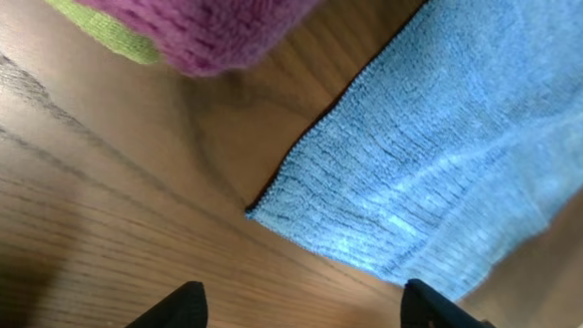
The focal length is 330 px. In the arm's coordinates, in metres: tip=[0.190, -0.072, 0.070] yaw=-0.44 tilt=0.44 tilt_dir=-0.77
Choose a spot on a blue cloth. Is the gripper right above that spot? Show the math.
Blue cloth: pixel (463, 138)
Where the gripper would land: (225, 161)
Error right in the image: about 0.158 m
Error up in the image: about -0.016 m (as if seen from straight overhead; perspective puts the point's pixel above the landing spot)
Image right, in the arm's axes = (cos(yaw), sin(yaw)) = (cos(-0.44), sin(-0.44)) = (0.905, -0.426)
Image up, in the arm's axes = (-sin(yaw), cos(yaw)) = (0.426, 0.905)
Move = error right * image right + error up * image up = 0.158 * (0.905, -0.426) + (-0.016) * (0.426, 0.905) = (0.136, -0.082) m
Target = tip + move = (0.190, -0.072) + (0.136, -0.082) = (0.326, -0.154) m
Length of the move = sqrt(0.136^2 + (-0.082)^2) = 0.159 m
Lined up (within 0.02 m)? 0.159 >= 0.02, so no
